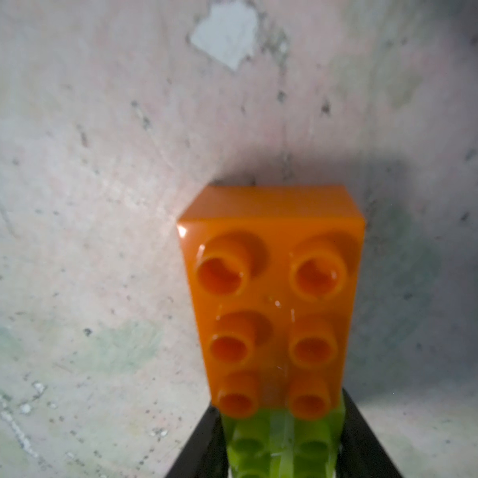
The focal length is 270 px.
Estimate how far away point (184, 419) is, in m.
0.104
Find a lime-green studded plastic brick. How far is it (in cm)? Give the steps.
Location: (279, 445)
Edge pixels: (227, 452), (340, 437)
Size in the image = sqrt((340 - 227)**2 + (452 - 437)**2) = 114 px
Physical size ~ 3.1 cm
Depth = focal length * physical size / size in the image = 270 * 3.1 / 114 = 7.3 cm
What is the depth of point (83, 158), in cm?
6.2
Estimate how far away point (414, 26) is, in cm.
5.0
